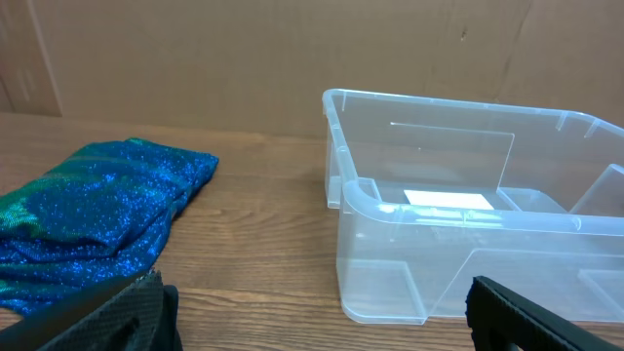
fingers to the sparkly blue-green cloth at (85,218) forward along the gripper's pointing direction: 6.6 inches
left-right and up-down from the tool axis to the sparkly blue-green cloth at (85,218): left: 8.2 inches / down: 3.4 inches
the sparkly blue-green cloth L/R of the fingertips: left
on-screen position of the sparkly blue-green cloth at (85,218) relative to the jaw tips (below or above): above
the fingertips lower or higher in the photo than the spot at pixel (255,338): higher
